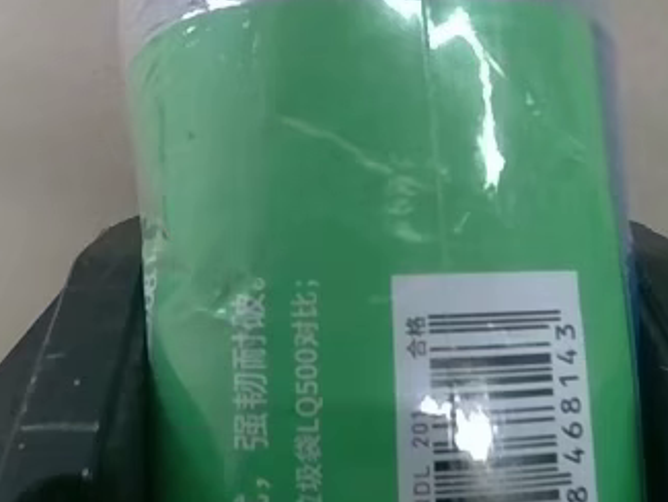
What is the depth value of point [397, 470]? Use a full sentence. Looking through the camera, point [397, 470] is about 6.2 cm away.
Estimate how far point [286, 461] lies from point [214, 3] in the physical scene. Use a full sentence. The segment joining point [214, 3] and point [286, 461] has a length of 3.8 cm.
Range to point [214, 3]? Use a full sentence. The camera sees point [214, 3] at a depth of 6.8 cm.
Range to point [206, 291]? Use a full sentence. The distance from the camera to point [206, 291] is 6.5 cm.
the depth at point [297, 330]? Use a full sentence. In this image, the depth of point [297, 330] is roughly 6.2 cm.
